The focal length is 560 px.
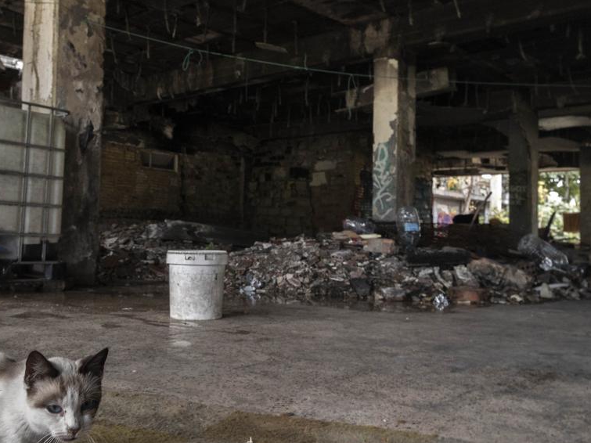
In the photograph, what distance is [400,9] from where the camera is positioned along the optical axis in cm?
984

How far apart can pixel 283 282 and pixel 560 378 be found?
16.6ft

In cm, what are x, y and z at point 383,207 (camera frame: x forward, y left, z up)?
(1043, -157, 25)

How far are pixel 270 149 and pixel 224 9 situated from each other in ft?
27.7

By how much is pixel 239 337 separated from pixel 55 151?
150 inches

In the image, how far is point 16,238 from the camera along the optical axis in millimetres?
6143

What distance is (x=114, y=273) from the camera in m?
9.01

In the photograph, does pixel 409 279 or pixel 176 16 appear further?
pixel 176 16

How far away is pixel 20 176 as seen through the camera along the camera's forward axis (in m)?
6.17

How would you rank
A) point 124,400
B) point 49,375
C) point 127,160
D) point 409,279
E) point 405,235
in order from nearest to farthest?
point 49,375 → point 124,400 → point 409,279 → point 405,235 → point 127,160

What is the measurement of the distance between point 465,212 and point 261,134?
21.3 m

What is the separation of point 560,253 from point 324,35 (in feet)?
19.2

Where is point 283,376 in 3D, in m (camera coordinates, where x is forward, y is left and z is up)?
(3.03, 0.07, -0.83)

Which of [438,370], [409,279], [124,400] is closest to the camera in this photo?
[124,400]

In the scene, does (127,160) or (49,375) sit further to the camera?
(127,160)

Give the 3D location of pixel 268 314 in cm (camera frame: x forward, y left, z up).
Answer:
(560, 27, -92)

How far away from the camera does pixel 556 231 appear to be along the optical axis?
2872 cm

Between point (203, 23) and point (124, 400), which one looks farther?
point (203, 23)

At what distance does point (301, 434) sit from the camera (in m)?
2.17

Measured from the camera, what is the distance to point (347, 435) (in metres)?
2.19

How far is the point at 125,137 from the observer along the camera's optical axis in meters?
14.7

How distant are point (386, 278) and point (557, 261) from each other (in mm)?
3755

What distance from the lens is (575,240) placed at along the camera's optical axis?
20373mm
